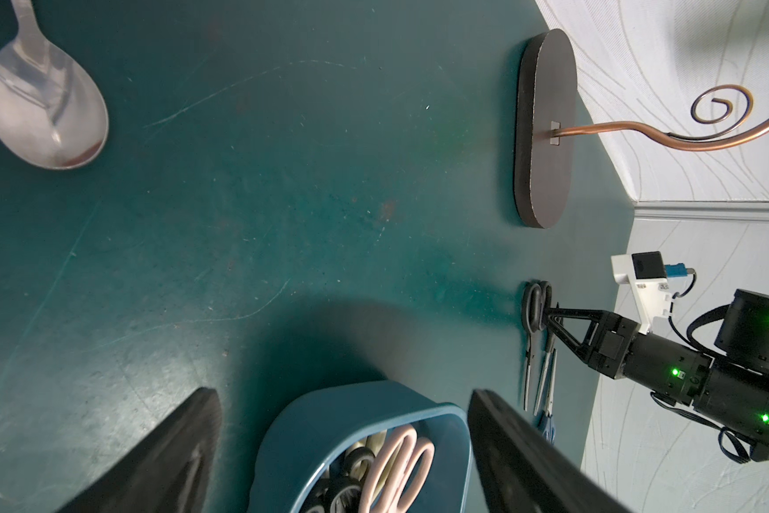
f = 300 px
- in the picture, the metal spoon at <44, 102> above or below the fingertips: above
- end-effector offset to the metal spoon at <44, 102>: left: 11.3 centimeters, up: 8.1 centimeters, forward: 5.8 centimeters
